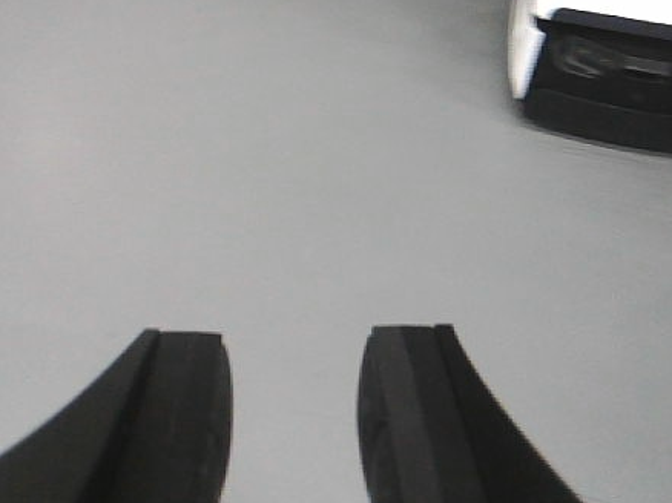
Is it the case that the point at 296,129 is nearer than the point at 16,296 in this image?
No

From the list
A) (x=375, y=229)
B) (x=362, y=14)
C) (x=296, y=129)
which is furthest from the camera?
(x=362, y=14)

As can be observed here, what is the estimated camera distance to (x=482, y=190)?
58.65 inches

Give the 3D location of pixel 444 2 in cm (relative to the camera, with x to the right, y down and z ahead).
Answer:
(27.9, -64.1, 191.0)

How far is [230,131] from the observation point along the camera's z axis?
5.089 ft

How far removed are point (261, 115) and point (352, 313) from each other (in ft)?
1.721

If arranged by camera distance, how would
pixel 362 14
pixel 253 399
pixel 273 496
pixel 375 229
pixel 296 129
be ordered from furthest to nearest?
1. pixel 362 14
2. pixel 296 129
3. pixel 375 229
4. pixel 253 399
5. pixel 273 496

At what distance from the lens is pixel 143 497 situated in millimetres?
104

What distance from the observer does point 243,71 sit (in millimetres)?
1677

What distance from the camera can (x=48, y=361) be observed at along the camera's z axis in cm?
119.6

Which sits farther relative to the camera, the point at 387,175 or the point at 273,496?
the point at 387,175

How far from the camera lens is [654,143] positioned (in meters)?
1.553

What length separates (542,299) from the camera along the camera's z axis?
1340 mm

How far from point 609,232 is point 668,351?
0.254 m

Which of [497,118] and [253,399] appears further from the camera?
[497,118]

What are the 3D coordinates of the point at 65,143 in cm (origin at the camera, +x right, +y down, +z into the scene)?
(-54.9, -21.8, 149.7)

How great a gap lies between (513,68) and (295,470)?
0.963 m

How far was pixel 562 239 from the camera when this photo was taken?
4.684ft

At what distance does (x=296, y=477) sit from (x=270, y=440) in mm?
66

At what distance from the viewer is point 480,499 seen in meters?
0.103

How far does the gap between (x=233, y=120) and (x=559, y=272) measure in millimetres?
714

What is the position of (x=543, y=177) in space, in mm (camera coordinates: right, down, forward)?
(415, -150, 1526)

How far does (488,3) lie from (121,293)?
1216 mm
